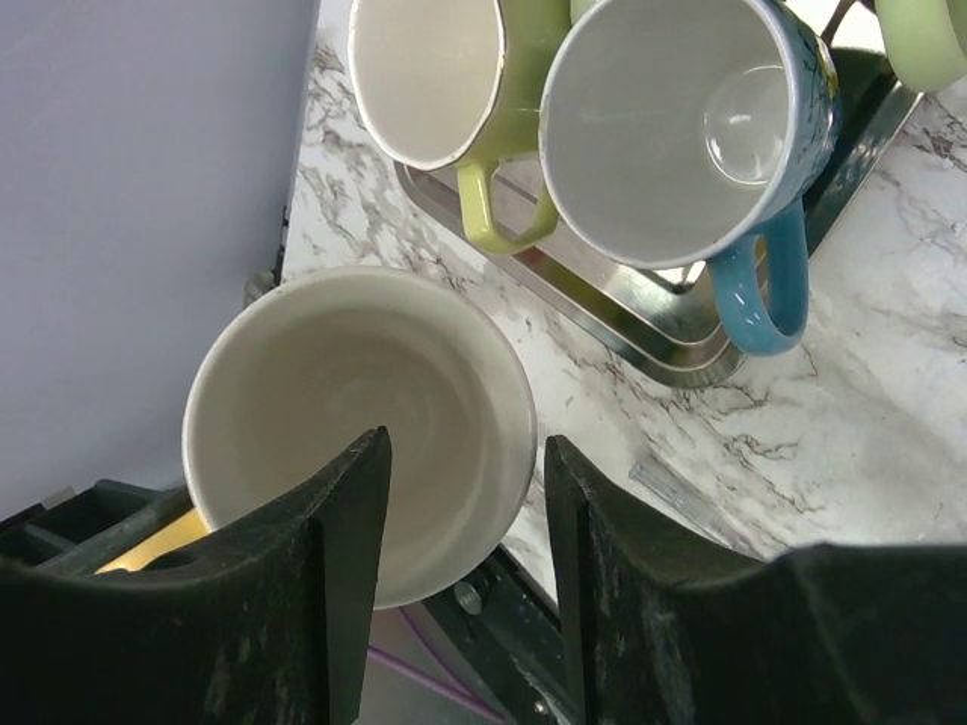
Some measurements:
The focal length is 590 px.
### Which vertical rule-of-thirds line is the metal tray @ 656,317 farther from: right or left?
left

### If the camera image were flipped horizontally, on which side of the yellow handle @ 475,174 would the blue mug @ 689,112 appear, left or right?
left

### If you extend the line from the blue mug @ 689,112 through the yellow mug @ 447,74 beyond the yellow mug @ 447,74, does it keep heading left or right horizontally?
left

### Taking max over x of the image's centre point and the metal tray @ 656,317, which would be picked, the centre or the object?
the object

